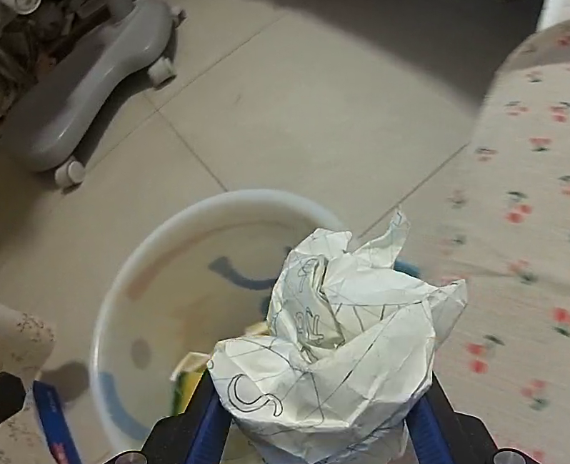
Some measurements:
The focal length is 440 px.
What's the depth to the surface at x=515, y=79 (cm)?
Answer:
24.4
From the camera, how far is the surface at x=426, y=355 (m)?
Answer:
0.102
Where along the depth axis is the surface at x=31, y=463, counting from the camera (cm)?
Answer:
46.1
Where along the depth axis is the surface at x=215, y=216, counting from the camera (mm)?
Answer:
284
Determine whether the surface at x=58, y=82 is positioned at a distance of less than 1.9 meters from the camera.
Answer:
yes
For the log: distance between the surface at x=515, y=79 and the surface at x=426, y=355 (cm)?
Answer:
22.2
